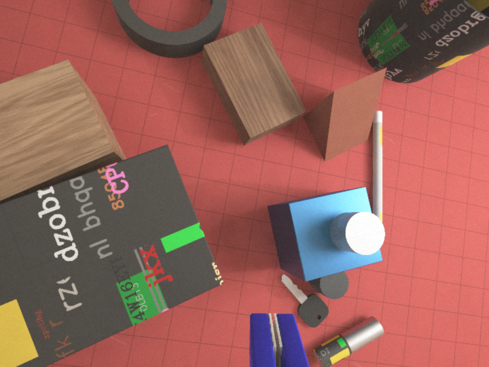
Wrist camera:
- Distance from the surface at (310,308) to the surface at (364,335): 5 centimetres
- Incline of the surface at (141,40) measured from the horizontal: 90 degrees
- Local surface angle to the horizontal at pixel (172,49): 90 degrees
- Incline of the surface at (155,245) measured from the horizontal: 0 degrees
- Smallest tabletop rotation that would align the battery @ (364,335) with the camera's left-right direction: 24 degrees
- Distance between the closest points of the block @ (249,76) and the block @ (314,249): 6 centimetres
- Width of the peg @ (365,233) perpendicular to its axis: 3 centimetres
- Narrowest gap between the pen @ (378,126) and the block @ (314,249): 3 centimetres
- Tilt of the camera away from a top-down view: 12 degrees
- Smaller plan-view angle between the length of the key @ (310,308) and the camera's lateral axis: 49 degrees
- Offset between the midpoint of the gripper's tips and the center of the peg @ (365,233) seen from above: 10 centimetres
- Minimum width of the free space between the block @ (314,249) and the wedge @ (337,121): 3 centimetres
